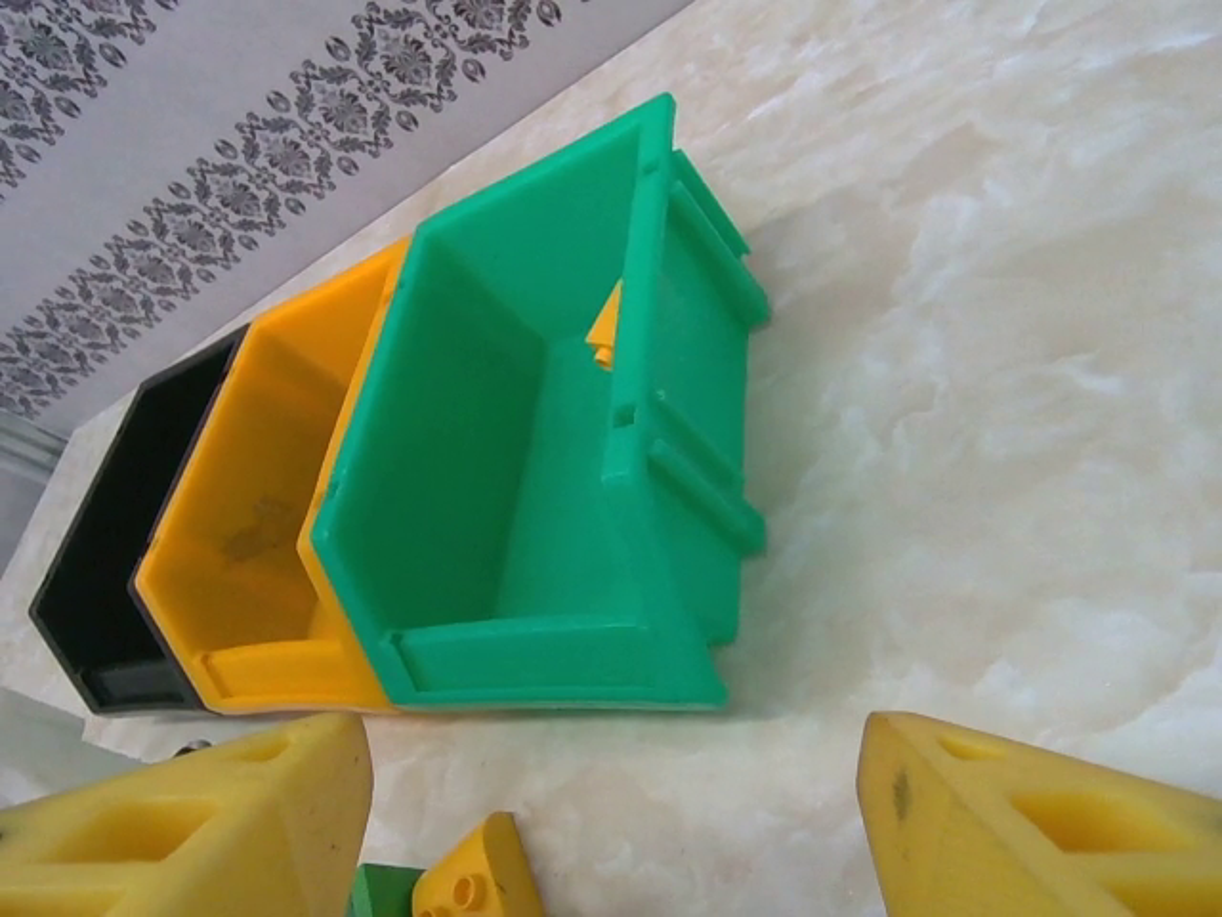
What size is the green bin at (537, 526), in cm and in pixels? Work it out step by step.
Actual size ≈ 18.2 cm
Edge pixels: (537, 706), (541, 161)
Size in the image = √((541 - 537)² + (706 - 161)²) = 545 px
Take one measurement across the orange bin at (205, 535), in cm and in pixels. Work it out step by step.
Actual size ≈ 18.1 cm
Edge pixels: (260, 709), (275, 310)
Size in the image = √((275 - 260)² + (709 - 310)²) = 399 px
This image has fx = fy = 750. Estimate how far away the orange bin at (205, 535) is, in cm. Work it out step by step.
Distance = focal length · actual size / size in the image = 750 · 18.1 / 399 = 34.0 cm
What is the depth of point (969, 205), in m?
0.248
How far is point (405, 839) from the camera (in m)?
0.263
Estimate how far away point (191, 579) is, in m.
0.313
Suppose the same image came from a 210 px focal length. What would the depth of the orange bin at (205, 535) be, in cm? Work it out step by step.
Distance = focal length · actual size / size in the image = 210 · 18.1 / 399 = 9.5 cm
